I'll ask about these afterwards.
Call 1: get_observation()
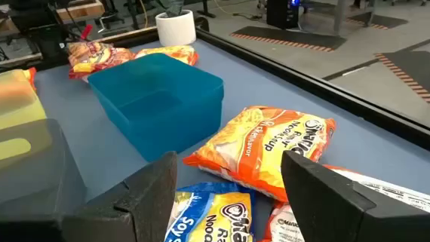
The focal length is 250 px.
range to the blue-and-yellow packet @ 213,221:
20 cm.
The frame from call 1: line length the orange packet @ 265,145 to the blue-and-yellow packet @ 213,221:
9 cm.
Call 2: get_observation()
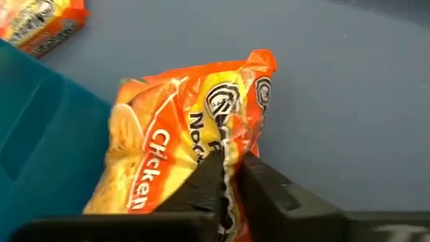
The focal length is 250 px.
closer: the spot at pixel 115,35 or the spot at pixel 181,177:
The spot at pixel 181,177.
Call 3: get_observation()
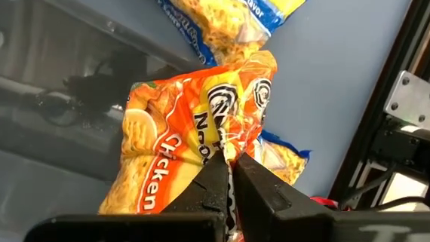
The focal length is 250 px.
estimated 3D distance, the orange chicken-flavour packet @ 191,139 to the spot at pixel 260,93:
4 cm.
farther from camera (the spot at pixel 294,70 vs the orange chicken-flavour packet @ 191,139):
The spot at pixel 294,70.
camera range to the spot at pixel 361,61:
28 cm.
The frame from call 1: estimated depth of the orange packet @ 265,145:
24 cm.
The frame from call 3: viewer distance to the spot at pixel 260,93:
11 cm.
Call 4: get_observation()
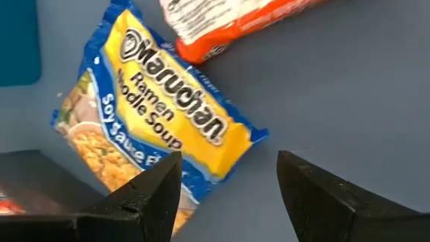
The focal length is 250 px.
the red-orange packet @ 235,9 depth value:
12 cm.
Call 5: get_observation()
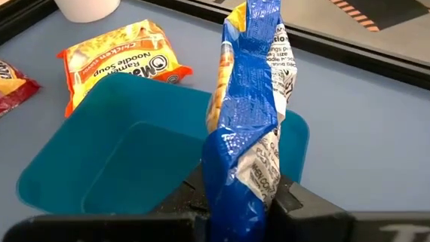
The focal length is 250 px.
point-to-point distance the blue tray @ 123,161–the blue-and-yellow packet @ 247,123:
20 cm.
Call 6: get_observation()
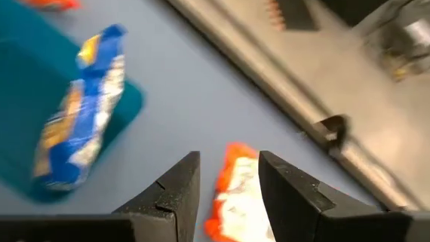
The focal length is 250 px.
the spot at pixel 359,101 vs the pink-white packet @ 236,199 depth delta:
166 cm.
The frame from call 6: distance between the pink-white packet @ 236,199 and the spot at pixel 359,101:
201 cm.
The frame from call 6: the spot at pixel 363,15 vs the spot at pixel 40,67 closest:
The spot at pixel 40,67.
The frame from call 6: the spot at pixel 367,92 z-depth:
202 cm.
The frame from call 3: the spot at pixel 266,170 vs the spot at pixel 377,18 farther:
The spot at pixel 377,18.
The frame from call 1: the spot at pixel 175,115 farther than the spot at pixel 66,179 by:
6 cm.
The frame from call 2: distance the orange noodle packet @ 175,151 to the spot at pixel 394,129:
10 cm.
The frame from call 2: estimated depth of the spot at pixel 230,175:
10 cm.
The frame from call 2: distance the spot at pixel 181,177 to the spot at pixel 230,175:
3 cm.
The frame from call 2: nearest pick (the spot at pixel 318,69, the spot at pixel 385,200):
The spot at pixel 385,200.
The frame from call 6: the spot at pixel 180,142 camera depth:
30 cm.
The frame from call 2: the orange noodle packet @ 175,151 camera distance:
12 cm.
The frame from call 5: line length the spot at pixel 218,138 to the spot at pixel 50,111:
30 cm.
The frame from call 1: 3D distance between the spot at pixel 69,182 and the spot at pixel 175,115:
13 cm.
